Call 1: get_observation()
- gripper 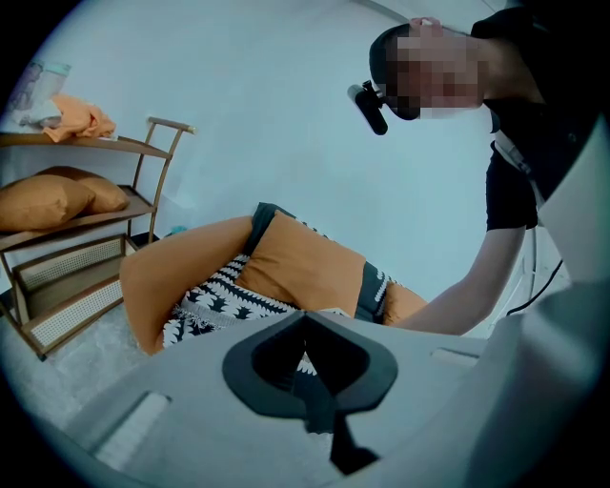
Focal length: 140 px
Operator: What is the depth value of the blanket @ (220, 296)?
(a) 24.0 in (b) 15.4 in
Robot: b
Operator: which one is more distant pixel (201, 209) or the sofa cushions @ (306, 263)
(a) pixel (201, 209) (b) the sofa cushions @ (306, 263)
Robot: a
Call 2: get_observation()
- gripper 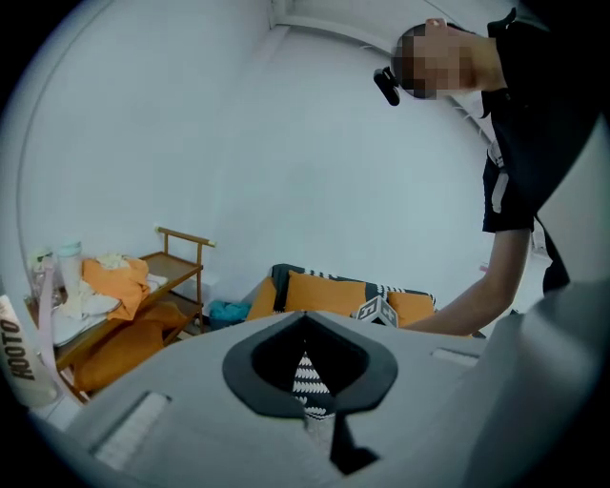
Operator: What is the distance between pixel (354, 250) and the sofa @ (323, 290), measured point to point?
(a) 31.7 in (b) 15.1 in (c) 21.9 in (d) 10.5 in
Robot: b
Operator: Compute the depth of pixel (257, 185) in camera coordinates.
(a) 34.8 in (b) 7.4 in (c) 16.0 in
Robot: a
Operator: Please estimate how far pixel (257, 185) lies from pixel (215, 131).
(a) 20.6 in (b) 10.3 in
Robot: a
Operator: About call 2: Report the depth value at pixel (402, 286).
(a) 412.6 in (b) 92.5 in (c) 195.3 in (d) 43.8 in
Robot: d
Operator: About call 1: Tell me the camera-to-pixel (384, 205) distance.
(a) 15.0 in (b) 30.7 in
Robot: b
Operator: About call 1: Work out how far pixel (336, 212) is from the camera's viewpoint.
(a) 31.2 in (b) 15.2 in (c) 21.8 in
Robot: a
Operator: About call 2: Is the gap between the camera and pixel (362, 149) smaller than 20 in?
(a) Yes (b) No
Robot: b
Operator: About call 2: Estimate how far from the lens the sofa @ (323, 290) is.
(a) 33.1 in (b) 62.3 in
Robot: a
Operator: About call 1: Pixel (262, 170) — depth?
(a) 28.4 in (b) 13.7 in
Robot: a
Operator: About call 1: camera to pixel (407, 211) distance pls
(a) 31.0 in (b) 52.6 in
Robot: a
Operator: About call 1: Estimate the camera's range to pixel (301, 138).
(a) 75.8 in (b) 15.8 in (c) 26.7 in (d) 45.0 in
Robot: c
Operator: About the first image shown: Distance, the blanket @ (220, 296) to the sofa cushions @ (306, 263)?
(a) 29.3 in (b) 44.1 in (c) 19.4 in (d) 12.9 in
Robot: d
